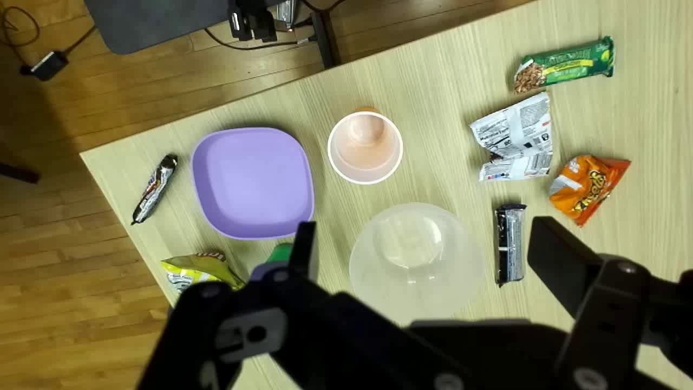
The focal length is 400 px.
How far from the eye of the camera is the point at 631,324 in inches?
3.27

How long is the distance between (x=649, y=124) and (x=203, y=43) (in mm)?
1176

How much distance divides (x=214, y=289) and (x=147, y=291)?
176.5cm

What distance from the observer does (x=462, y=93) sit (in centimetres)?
56.8

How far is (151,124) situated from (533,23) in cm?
124.0

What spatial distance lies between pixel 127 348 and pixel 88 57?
124.5 cm

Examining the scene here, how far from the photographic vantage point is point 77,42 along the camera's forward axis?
1258 mm

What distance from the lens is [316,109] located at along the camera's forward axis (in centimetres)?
58.6

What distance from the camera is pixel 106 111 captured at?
4.404 feet

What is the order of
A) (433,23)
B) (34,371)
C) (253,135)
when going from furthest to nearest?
(34,371)
(433,23)
(253,135)

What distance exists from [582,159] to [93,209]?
1600 mm

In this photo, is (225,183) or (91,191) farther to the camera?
(91,191)

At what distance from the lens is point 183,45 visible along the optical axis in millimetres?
1246

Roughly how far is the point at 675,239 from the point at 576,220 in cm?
18.3

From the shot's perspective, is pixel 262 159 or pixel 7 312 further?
pixel 7 312

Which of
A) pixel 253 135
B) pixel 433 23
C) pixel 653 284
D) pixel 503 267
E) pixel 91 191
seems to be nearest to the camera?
pixel 653 284

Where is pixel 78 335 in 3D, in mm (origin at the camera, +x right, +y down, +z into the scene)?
(-1198, 637, 1744)

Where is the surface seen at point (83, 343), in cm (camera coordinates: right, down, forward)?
(-118.9, 68.1, 176.4)

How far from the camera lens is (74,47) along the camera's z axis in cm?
126.4

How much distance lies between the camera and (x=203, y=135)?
1.999 ft

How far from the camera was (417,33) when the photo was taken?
1193 mm

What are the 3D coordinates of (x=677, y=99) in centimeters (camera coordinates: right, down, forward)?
(46.0, -12.8, 55.7)
